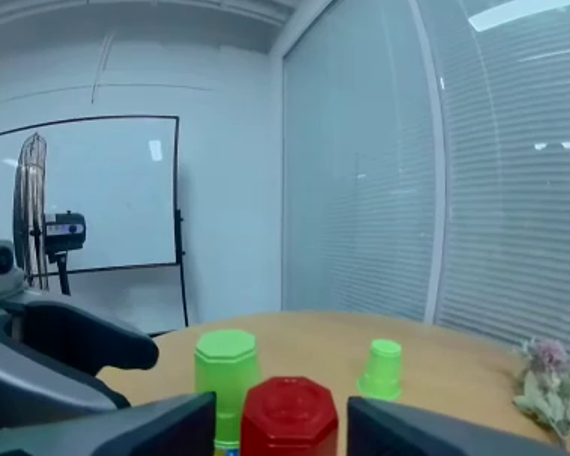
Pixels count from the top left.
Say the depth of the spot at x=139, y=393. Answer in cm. Somewhere near 25.2 centimetres.
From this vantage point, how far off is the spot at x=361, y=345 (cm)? That's 45.0 centimetres.
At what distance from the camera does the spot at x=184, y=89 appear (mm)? Somewhere near 1623 millimetres.
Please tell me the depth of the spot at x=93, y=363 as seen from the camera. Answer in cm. Maybe 11.2 centimetres.
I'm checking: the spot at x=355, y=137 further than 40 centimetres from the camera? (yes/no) Yes.
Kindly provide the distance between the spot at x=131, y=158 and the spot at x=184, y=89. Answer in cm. roughly 79.2 centimetres
